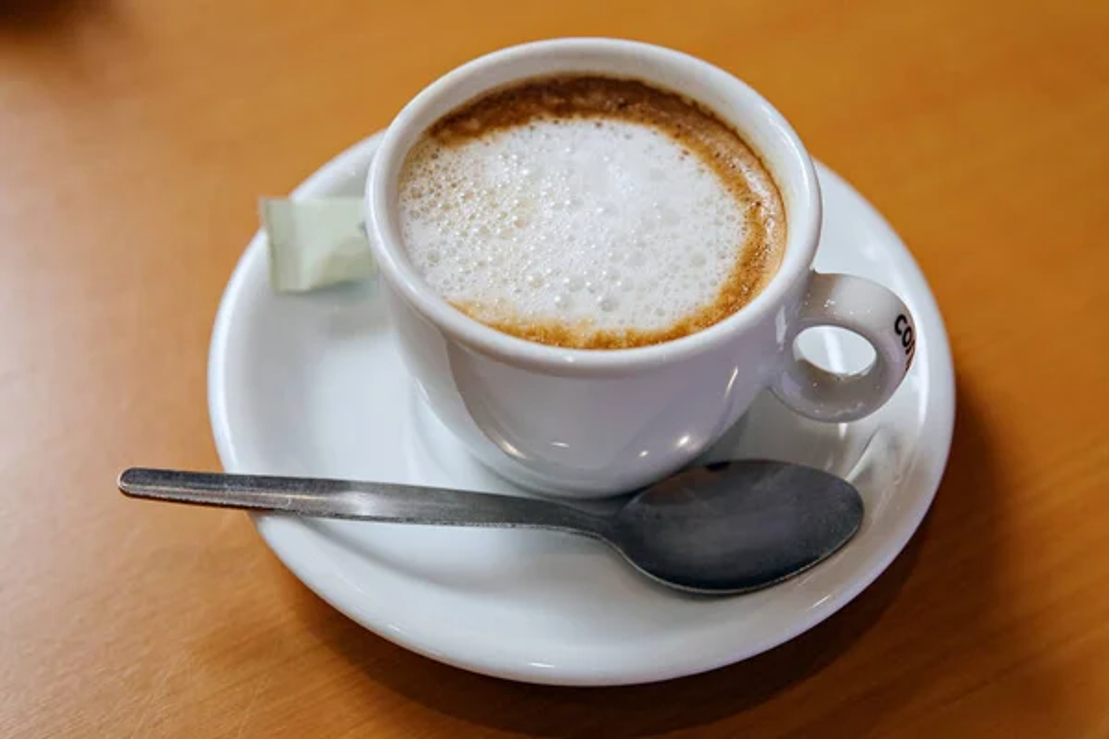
distance from camera to the spoon handle at <355, 501>?
[A] 141 millimeters
[B] 1357 millimeters
[C] 300 millimeters
[D] 638 millimeters
Answer: C
distance camera the white saucer
[A] 1352 millimeters
[B] 497 millimeters
[C] 820 millimeters
[D] 301 millimeters
Answer: D
What distance separates the metal spoon from the camera?
[A] 178 millimeters
[B] 103 millimeters
[C] 305 millimeters
Answer: C
In three-dimensional space, how far apart are the metal spoon at <645, 533> and the white saucer at <548, 581> (millimeters)?
Answer: 21 millimeters
Please report the distance between the lens and the white paper wrapper.
[A] 662 millimeters
[B] 351 millimeters
[C] 1248 millimeters
Answer: B
